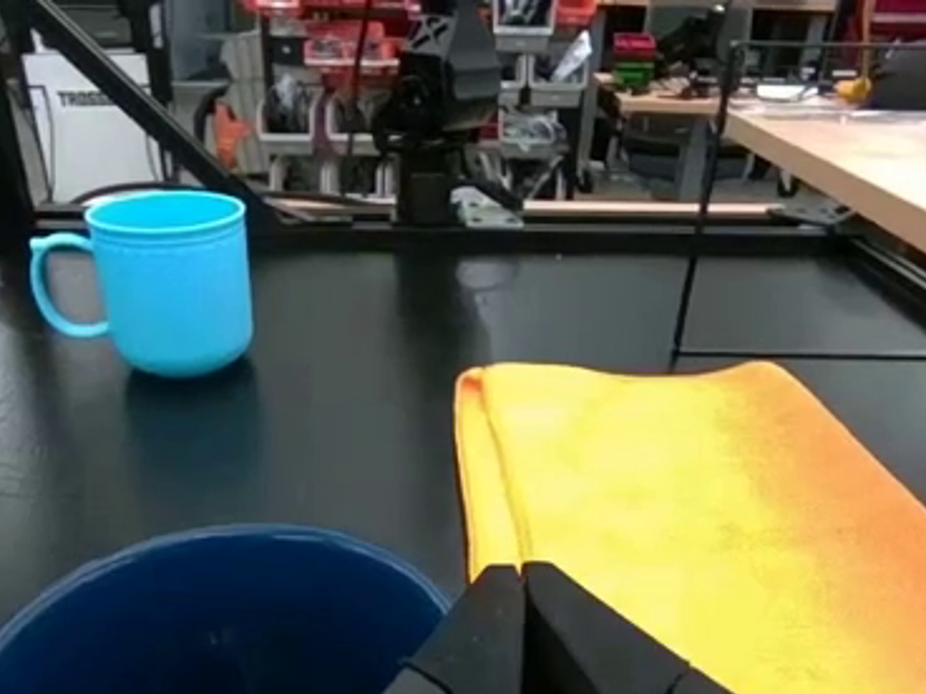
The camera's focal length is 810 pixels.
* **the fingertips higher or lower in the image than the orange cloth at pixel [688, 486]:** Lower.
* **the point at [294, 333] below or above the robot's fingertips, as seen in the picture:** Above.
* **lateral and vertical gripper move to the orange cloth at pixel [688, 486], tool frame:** 10.6 cm right, 9.3 cm down.
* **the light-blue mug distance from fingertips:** 38.3 cm.
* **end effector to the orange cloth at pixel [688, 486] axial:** 25.5 cm.
